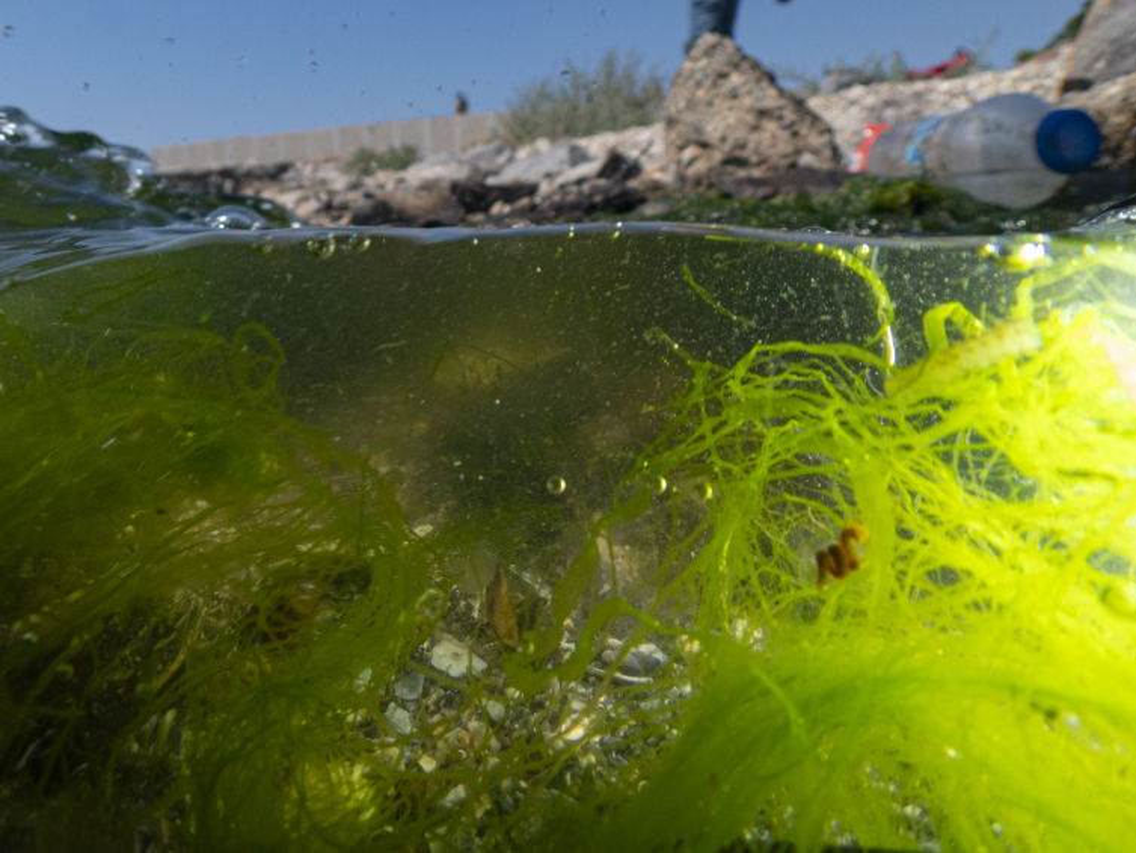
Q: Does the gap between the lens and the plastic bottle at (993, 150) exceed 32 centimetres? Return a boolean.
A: true
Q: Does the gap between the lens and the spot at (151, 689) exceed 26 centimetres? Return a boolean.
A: false
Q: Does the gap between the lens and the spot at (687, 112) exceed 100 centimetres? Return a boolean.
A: false
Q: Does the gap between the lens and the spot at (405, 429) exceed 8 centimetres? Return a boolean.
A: true
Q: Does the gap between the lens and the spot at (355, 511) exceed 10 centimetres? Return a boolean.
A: true
